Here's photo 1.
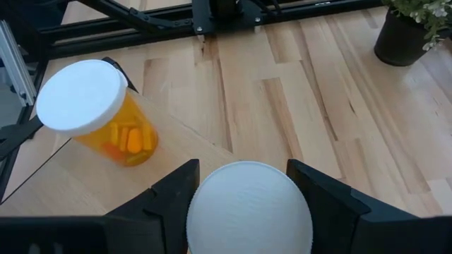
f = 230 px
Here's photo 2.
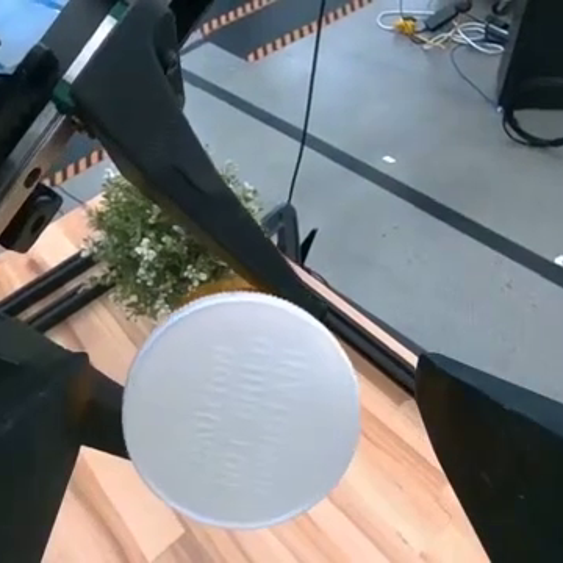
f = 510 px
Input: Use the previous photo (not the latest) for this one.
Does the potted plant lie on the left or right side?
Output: Right.
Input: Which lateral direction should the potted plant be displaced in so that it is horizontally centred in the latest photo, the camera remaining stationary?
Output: Right.
